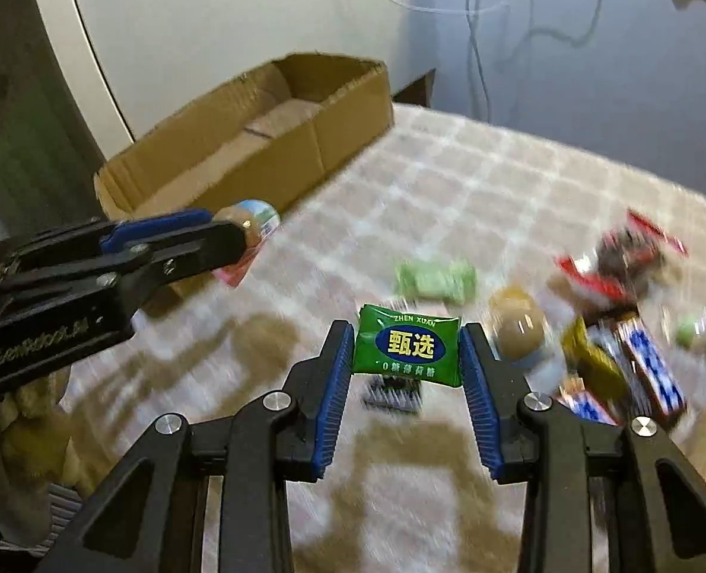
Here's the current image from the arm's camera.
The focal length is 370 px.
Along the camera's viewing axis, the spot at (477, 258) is 21.5 centimetres out.
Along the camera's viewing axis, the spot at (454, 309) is 19.8 centimetres out.
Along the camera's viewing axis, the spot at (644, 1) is 29.8 centimetres out.
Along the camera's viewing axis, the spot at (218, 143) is 36.0 centimetres out.
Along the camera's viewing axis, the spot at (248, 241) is 15.5 centimetres out.
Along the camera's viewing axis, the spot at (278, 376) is 19.5 centimetres out.
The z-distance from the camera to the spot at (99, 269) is 9.5 centimetres.
